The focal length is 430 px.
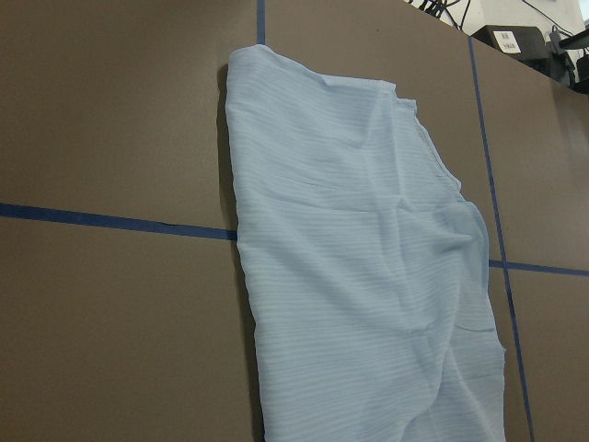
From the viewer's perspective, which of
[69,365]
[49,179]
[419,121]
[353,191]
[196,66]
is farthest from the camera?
[419,121]

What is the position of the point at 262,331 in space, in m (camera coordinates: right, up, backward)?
(-0.029, -0.098, -0.388)

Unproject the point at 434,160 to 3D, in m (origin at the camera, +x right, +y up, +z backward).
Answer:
(0.194, 0.087, -0.595)

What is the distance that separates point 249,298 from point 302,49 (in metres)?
0.31

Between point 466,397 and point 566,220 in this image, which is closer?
point 466,397

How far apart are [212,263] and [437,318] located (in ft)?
0.95

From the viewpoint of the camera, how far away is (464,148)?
2.115 feet

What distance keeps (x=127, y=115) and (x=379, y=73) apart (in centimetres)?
35.1

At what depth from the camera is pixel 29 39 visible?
0.35m

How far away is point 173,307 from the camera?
361mm

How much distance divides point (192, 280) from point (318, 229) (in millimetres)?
147

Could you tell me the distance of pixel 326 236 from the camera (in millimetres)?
460

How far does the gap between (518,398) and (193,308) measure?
1.503 feet

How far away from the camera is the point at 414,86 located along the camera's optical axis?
0.62 metres

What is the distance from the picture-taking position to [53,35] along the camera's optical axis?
36.5cm

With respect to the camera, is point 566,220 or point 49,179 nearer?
point 49,179

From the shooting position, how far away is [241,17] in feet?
1.57

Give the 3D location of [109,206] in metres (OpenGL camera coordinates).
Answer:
(-0.154, 0.014, -0.354)

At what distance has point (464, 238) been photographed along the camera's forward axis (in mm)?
578

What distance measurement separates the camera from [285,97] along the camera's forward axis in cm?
47.8

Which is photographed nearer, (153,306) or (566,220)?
(153,306)

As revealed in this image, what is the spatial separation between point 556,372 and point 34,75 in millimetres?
739

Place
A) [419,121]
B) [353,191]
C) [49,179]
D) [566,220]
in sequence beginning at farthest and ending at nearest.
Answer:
[566,220] → [419,121] → [353,191] → [49,179]
